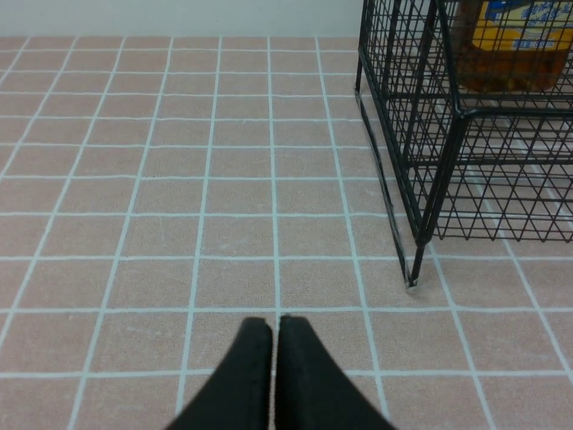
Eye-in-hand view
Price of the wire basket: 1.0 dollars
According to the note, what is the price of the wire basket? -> 1.0 dollars
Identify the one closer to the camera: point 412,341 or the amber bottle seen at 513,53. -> Point 412,341.
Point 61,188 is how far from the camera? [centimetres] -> 37.4 centimeters.
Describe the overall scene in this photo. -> A surface of pinkish-beige tiles with pale grout lines fills most of the view. At the upper right stands a black wire mesh basket or rack with an amber container bearing a blue and yellow label. Two dark gripper fingers reach in from the bottom edge.
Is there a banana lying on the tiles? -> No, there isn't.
